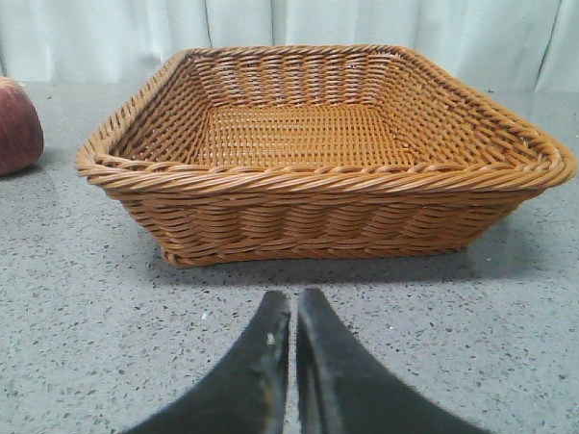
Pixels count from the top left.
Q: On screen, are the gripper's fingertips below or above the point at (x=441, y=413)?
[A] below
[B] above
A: [B]
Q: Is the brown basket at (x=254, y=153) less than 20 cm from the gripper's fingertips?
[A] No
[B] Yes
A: [A]
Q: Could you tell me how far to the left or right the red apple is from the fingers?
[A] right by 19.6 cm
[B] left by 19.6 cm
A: [B]
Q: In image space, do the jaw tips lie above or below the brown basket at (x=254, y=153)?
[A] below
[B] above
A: [A]
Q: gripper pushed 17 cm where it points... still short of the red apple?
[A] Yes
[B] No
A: [A]
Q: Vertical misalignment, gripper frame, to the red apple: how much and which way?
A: Up by 0.9 cm
